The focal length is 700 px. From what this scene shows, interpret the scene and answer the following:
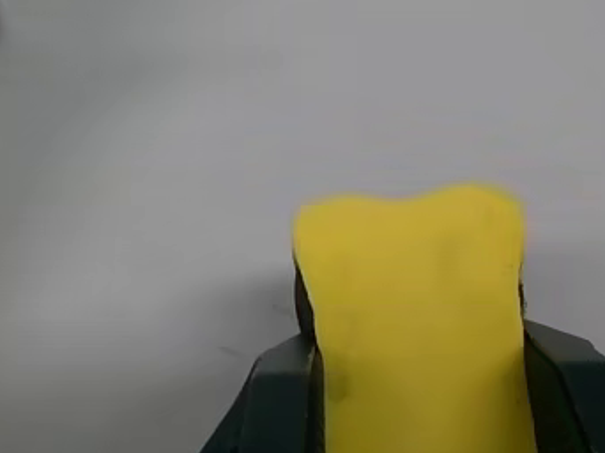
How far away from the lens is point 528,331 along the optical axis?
88 millimetres

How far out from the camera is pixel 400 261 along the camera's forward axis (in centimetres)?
9.7

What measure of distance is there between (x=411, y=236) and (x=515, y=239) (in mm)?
15

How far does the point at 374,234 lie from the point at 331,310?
0.014m

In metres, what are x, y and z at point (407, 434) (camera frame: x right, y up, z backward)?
(0.012, -0.025, -0.081)

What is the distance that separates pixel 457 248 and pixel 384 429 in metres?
0.029

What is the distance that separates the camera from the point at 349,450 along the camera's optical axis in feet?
0.263

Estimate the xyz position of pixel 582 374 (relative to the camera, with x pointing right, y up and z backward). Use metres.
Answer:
(0.031, -0.016, -0.074)

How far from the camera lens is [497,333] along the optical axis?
0.287 ft

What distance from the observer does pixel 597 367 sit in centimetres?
7.5

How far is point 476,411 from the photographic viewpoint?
0.267ft

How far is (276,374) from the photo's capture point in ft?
0.256

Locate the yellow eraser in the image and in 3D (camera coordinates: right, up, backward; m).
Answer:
[420,432], at (0.014, -0.024, -0.081)

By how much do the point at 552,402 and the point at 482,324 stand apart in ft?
0.053

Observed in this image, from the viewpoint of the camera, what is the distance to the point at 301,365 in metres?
0.081
